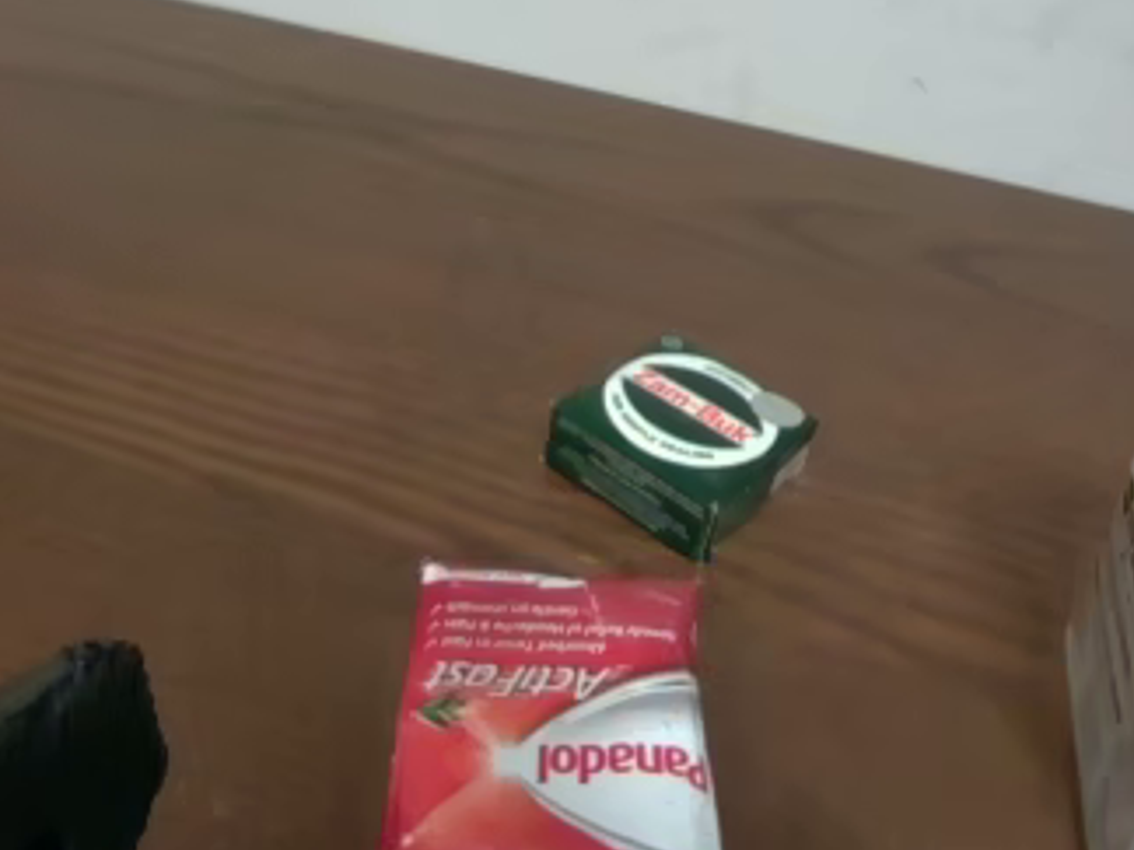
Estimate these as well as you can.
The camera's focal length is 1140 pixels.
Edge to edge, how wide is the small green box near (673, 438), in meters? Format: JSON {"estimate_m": 0.063}
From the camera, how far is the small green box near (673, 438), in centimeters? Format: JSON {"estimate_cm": 34.4}
